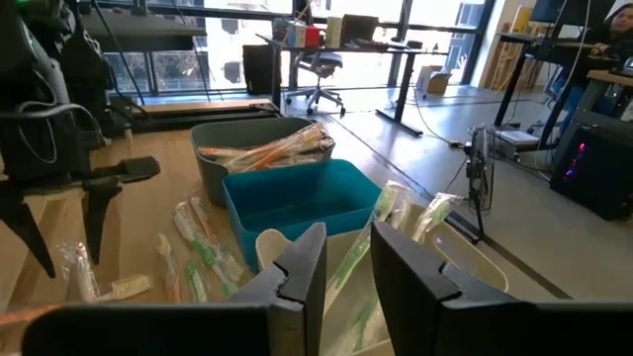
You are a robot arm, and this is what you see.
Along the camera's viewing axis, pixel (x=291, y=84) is 3.63 metres out.
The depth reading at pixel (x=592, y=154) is 2.17 metres.
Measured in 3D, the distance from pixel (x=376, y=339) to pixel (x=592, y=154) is 2.64 metres.
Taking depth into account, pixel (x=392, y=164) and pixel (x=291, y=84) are 1.71 metres apart.
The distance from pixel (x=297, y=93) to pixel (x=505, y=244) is 2.54 metres.
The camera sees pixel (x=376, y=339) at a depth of 0.26 metres.
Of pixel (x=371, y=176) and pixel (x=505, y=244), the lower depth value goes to pixel (x=505, y=244).
